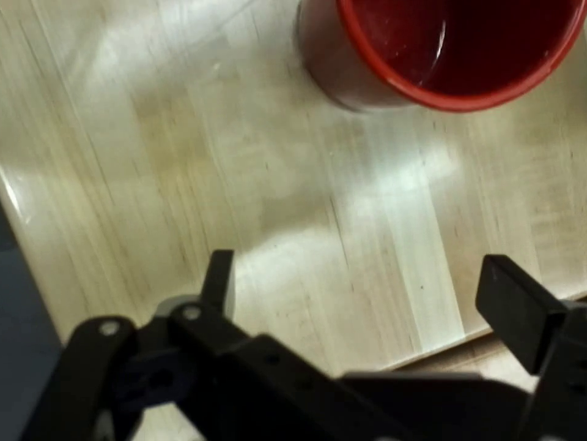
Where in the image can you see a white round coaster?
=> not visible
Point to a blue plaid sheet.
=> no blue plaid sheet in view
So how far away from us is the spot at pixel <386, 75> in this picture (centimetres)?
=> 14.9 cm
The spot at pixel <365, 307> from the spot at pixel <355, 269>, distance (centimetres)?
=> 2.3 cm
